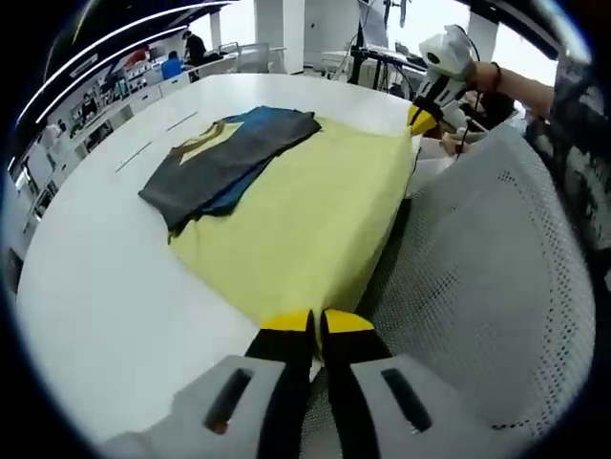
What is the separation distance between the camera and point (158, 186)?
24.8cm

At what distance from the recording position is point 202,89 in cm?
64.3

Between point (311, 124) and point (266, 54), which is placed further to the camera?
point (266, 54)

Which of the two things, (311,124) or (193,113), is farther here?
(193,113)

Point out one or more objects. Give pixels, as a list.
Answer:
- big white table (104, 316)

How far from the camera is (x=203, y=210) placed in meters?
0.225

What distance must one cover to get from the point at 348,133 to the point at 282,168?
0.516ft

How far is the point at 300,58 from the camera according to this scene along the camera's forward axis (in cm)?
347.7

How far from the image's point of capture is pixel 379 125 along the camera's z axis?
380 mm

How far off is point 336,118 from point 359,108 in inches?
3.98

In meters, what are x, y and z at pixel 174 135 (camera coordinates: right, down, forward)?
(-0.343, -0.219, 0.370)

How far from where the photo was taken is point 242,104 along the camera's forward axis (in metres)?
0.453

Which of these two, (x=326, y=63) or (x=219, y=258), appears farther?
(x=326, y=63)

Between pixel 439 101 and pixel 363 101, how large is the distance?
0.976ft

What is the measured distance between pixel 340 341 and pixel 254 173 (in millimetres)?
244

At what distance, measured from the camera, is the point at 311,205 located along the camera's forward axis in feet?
0.775

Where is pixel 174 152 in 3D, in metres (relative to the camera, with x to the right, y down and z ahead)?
(-0.279, -0.144, 0.312)

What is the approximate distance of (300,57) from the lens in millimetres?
3462
